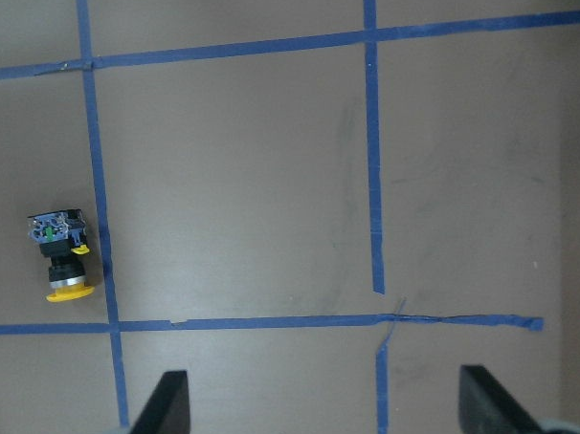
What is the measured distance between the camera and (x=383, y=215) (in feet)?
1.229

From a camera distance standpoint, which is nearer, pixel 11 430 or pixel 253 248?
pixel 253 248

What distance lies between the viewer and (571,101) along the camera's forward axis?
34.9 cm

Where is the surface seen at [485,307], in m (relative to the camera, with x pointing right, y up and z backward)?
(0.166, -0.077, -0.376)

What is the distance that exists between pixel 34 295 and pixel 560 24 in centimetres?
50.7

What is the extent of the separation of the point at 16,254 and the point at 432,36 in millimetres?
413

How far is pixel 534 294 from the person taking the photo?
371mm

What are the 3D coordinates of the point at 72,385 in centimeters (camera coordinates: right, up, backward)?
(-20.9, -16.3, -42.4)

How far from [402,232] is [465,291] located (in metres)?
0.073

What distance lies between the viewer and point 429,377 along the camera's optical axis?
0.389 m

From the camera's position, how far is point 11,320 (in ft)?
1.384

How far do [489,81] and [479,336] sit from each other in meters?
0.212

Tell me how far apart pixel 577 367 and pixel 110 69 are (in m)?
0.472

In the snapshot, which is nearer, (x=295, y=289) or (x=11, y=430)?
(x=295, y=289)

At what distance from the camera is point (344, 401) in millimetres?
399

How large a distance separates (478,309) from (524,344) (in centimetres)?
5.0

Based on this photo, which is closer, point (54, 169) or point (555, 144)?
point (555, 144)

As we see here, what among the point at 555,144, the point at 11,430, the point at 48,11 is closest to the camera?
the point at 555,144

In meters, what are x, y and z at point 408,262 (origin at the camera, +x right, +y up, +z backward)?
(0.100, -0.039, -0.378)

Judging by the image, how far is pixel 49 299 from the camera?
1.245 ft

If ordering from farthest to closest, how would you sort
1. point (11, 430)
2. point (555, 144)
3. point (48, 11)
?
point (11, 430) → point (48, 11) → point (555, 144)

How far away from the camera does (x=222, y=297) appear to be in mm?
398

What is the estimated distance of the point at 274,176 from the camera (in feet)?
1.244
